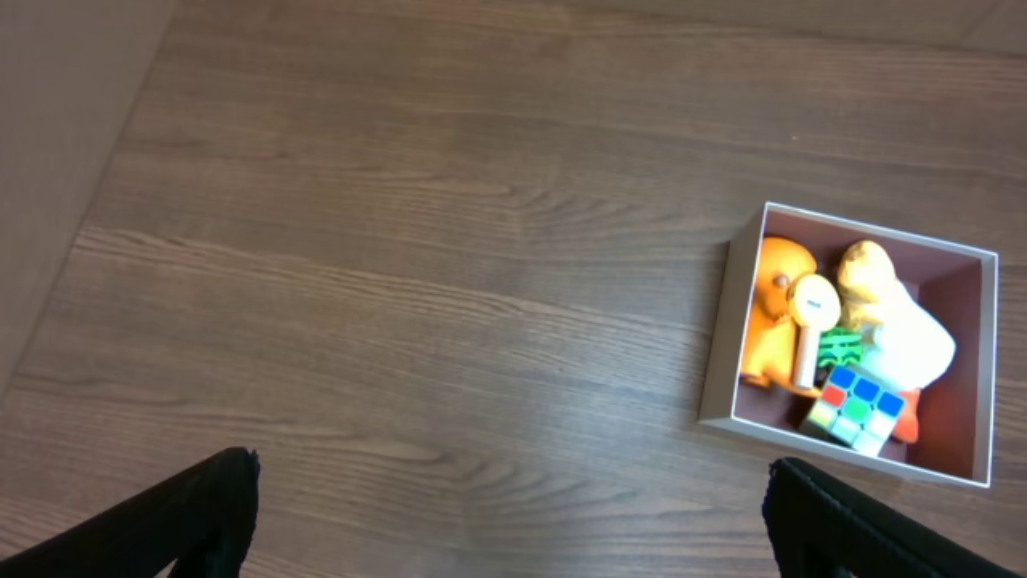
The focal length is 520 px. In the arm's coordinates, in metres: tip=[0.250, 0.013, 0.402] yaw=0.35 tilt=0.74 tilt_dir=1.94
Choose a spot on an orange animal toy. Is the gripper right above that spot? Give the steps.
Orange animal toy: pixel (787, 259)
Spot straight below the gripper: (523, 451)
Offset right in the image ≈ 0.237 m
Offset up in the image ≈ 0.167 m
Image right, in the arm's axes = (cos(yaw), sin(yaw)) = (cos(0.35), sin(0.35)) = (0.939, 0.343)
Image up, in the arm's axes = (-sin(yaw), cos(yaw)) = (-0.343, 0.939)
Move = offset right · image right + offset up · image up = 0.237 · (0.939, 0.343) + 0.167 · (-0.343, 0.939) = (0.165, 0.238) m
New position = tip + move = (0.250, 0.013) + (0.165, 0.238) = (0.415, 0.251) m
Distance to move = √(0.165² + 0.238²) = 0.290 m
Lined up (within 0.02 m)? 0.290 ≥ 0.02, so no
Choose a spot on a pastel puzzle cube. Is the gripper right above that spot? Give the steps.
Pastel puzzle cube: pixel (857, 408)
Spot straight below the gripper: (523, 451)
Offset right in the image ≈ 0.276 m
Offset up in the image ≈ 0.036 m
Image right, in the arm's axes = (cos(yaw), sin(yaw)) = (cos(0.35), sin(0.35)) = (0.939, 0.343)
Image up, in the arm's axes = (-sin(yaw), cos(yaw)) = (-0.343, 0.939)
Move = offset right · image right + offset up · image up = 0.276 · (0.939, 0.343) + 0.036 · (-0.343, 0.939) = (0.247, 0.128) m
New position = tip + move = (0.250, 0.013) + (0.247, 0.128) = (0.497, 0.141) m
Distance to move = √(0.247² + 0.128²) = 0.278 m
Lined up (within 0.02 m)? 0.278 ≥ 0.02, so no
